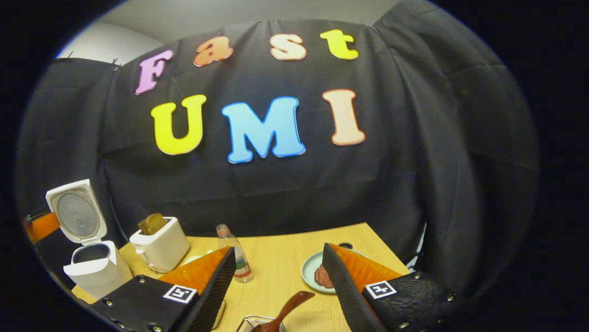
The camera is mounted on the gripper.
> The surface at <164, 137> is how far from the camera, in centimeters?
I'd estimate 68.8 cm.
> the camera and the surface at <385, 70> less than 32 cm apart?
No.
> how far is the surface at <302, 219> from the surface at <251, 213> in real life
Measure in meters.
About 0.234 m apart.
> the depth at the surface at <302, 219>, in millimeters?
Around 777 mm.
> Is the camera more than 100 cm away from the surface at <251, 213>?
No.
